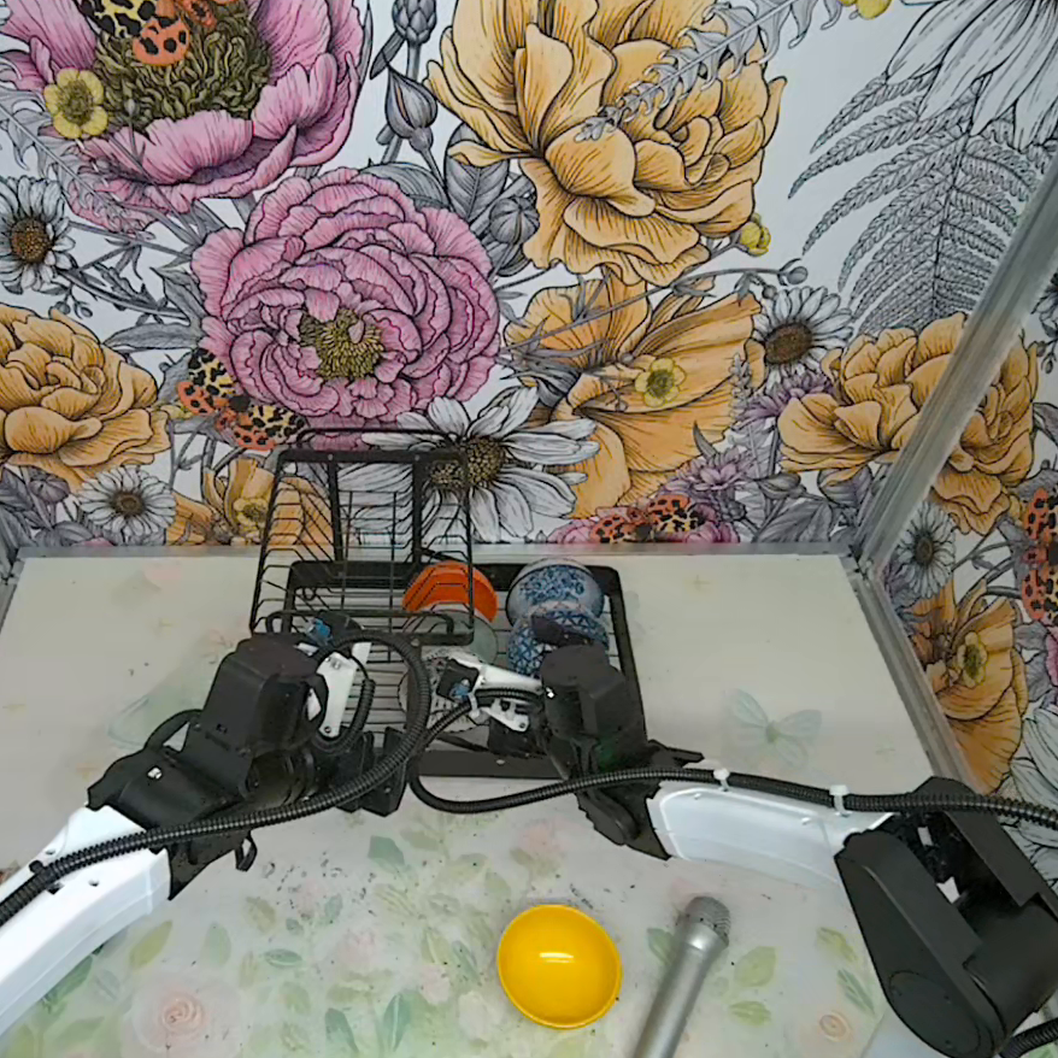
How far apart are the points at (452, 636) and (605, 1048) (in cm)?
40.2
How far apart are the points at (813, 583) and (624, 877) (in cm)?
54.6
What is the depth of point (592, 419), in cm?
112.9
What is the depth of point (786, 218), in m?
0.937
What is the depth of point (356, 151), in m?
0.888
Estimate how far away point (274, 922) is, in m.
0.910
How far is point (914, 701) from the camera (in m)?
1.114
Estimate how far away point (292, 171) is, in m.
0.904
